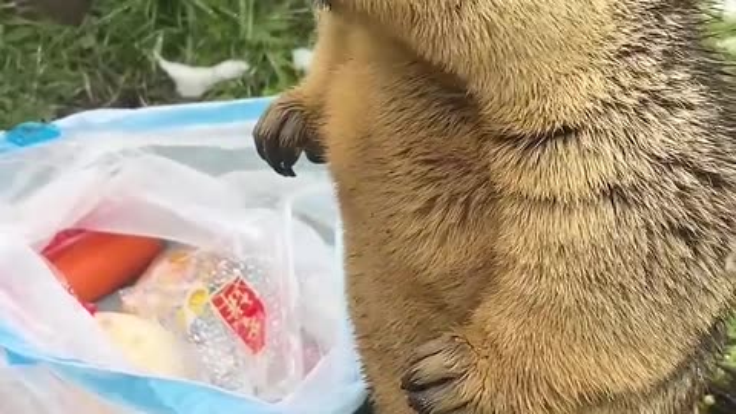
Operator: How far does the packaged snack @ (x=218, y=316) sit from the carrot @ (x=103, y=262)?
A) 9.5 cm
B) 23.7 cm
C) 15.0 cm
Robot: A)
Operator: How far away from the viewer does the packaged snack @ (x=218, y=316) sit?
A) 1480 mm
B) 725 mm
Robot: A)
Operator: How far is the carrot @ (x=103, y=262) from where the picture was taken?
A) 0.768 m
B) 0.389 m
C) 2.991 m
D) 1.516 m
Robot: D)
